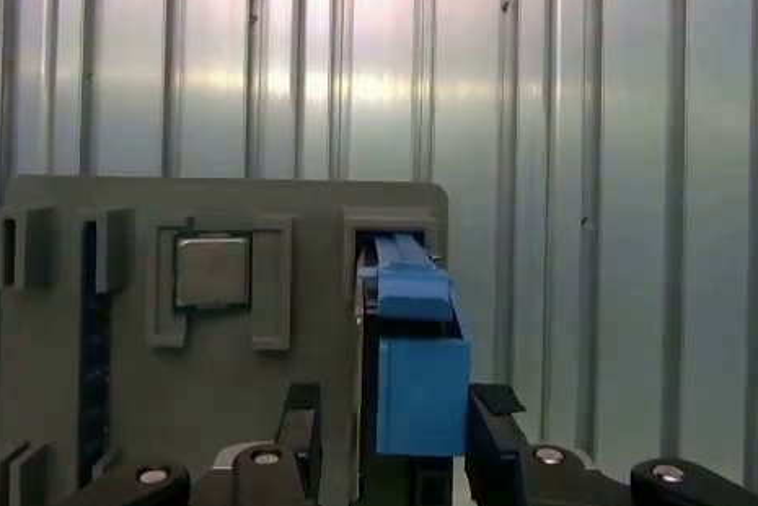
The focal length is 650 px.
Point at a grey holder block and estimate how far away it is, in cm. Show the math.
Location: (22, 237)
Endpoints: (22, 289), (24, 209)
Apparent size = sqrt((24 - 22)^2 + (289 - 209)^2) = 80 px
Actual size: about 3.4 cm
Distance = focal length * actual size / apparent size = 650 * 3.4 / 80 = 27.6 cm
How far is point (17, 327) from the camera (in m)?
0.301
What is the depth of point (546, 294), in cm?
30.6
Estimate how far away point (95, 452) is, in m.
0.285
